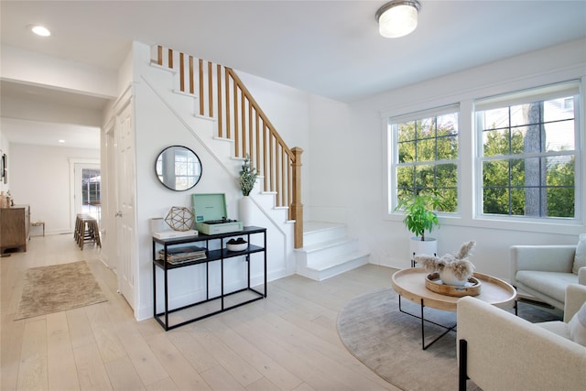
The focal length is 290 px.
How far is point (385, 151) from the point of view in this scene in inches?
168

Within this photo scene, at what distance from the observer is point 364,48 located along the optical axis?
2.85 metres

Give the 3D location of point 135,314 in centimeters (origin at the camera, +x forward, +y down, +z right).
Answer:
(266, 110, -146)

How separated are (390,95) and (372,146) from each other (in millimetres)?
765

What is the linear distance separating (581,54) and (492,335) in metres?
3.18

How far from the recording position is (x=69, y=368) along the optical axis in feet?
6.31

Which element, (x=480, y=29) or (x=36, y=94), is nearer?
(x=480, y=29)

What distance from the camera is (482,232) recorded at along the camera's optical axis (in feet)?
11.3

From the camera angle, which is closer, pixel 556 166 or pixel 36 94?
pixel 556 166

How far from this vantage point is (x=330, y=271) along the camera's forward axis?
3.81 meters

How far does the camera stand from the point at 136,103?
103 inches

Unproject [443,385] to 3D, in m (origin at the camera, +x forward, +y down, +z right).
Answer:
(1.71, 1.13, 0.89)

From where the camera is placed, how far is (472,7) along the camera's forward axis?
87.9 inches

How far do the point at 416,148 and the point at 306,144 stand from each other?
2.12 meters

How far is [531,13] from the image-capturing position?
2322mm

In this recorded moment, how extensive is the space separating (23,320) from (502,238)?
495 cm

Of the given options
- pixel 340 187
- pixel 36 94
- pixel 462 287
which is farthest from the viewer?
pixel 340 187

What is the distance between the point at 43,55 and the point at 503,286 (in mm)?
4616

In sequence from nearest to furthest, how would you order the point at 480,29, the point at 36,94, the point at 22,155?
1. the point at 480,29
2. the point at 36,94
3. the point at 22,155

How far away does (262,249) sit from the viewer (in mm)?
3088

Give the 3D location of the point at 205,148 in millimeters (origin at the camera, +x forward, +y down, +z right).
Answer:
(3064, -499, -934)

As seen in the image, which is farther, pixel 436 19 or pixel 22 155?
pixel 22 155

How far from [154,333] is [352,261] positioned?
2702 mm
